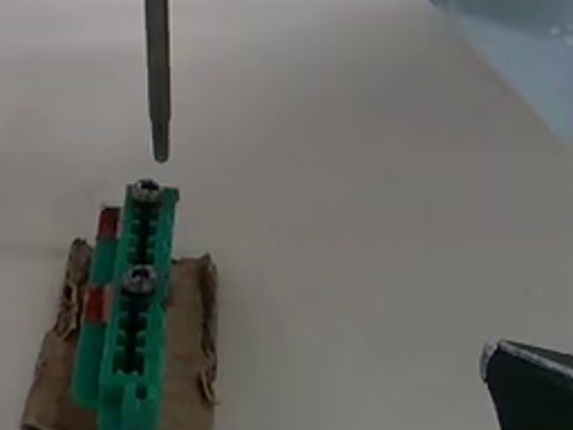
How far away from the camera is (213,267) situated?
15.0cm

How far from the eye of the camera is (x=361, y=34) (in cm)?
22.4

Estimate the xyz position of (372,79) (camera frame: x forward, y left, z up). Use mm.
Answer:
(209, -18, 30)

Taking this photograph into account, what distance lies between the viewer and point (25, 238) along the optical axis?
151mm

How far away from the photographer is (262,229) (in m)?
0.162

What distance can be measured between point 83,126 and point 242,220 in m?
0.041

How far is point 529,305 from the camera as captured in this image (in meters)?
0.158

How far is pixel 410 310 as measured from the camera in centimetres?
15.2

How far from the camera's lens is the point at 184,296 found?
0.144 meters

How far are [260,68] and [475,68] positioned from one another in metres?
0.050

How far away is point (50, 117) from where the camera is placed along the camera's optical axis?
17.9 cm

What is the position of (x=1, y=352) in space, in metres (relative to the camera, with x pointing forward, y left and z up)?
(0.131, 0.044, -0.021)

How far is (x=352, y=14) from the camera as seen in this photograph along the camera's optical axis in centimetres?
23.2

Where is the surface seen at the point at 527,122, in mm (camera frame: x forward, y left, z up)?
(203, -50, 19)
